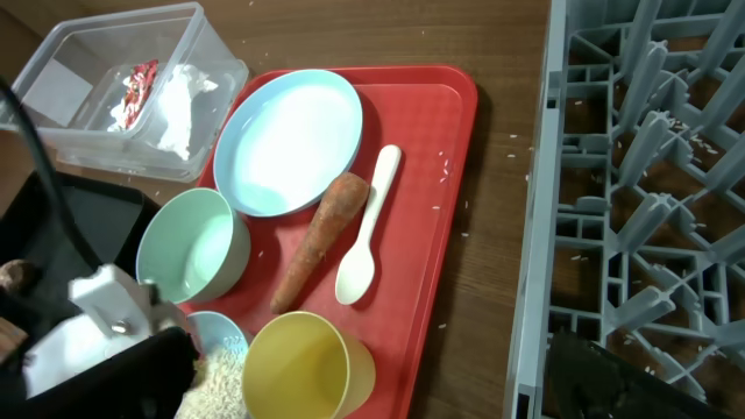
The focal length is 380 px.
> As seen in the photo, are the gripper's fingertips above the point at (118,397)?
Yes.
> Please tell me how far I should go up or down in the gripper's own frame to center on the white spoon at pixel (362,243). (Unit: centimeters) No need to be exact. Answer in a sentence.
The TCP, moving up or down in the end effector's frame to center on the white spoon at pixel (362,243), needs to go 10 cm down.
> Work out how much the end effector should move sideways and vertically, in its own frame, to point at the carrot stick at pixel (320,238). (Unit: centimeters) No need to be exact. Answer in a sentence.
Aligning the claw with the carrot stick at pixel (320,238) in the gripper frame takes 4 cm to the left and 9 cm down.
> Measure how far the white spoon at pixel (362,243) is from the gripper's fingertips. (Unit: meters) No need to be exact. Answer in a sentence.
The straight-line distance between the gripper tips and the white spoon at pixel (362,243) is 0.24 m.
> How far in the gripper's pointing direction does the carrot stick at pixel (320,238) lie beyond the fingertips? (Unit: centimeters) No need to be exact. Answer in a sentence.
The approach depth from the fingertips to the carrot stick at pixel (320,238) is about 22 cm.
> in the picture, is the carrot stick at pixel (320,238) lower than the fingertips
No.
